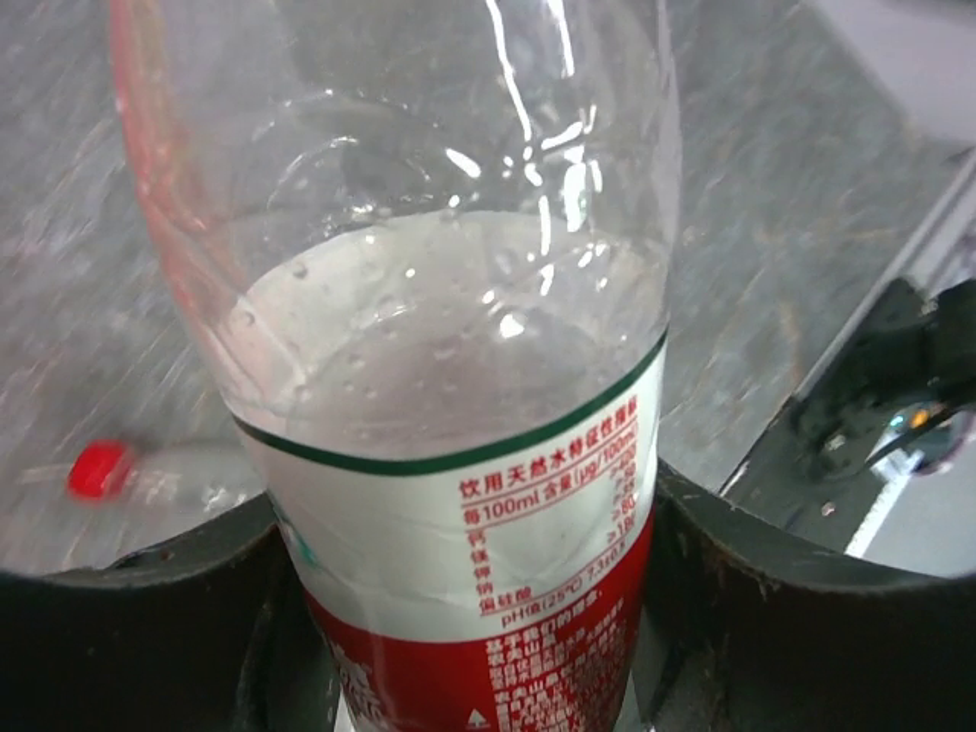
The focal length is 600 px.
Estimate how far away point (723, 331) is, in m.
0.483
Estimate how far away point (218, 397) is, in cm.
36.9
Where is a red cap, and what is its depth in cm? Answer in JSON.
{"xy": [99, 471], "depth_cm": 30.7}
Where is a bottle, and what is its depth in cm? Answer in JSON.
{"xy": [476, 502], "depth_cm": 4.8}
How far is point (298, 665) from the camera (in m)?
0.093
